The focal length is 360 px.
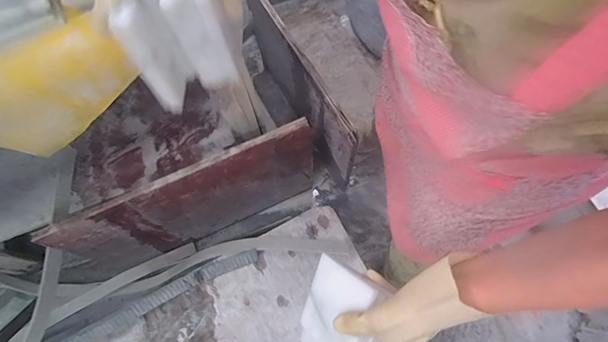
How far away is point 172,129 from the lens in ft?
3.02

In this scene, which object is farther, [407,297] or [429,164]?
[429,164]

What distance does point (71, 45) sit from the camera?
45.8cm

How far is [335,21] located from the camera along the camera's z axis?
143.3cm

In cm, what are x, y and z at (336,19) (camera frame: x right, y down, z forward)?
(13.2, -61.1, 144.0)

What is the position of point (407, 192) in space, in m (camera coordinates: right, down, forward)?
(0.185, 0.039, 0.637)

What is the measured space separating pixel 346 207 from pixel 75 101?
0.80 metres

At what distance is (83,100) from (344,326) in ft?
1.54

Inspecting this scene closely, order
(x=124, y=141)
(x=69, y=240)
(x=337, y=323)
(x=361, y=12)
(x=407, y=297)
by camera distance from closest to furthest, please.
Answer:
(x=407, y=297), (x=337, y=323), (x=69, y=240), (x=124, y=141), (x=361, y=12)

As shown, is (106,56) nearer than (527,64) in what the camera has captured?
No

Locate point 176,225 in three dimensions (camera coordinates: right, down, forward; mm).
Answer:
(-334, 142, 933)

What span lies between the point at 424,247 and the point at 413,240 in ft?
0.09

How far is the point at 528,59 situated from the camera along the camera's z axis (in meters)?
0.17

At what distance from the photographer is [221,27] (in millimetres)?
312

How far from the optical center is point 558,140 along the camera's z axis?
0.690 ft

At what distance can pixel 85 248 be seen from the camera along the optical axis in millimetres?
845

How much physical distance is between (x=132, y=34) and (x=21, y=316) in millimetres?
1036

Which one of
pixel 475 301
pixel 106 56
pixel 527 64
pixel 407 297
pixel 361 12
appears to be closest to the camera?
pixel 527 64

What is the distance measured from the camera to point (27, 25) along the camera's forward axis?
0.43 meters

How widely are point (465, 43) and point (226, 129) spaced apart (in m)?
0.78

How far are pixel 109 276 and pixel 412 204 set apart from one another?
3.031 feet

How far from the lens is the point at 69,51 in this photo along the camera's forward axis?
460 mm

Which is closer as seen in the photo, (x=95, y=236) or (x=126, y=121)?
(x=95, y=236)
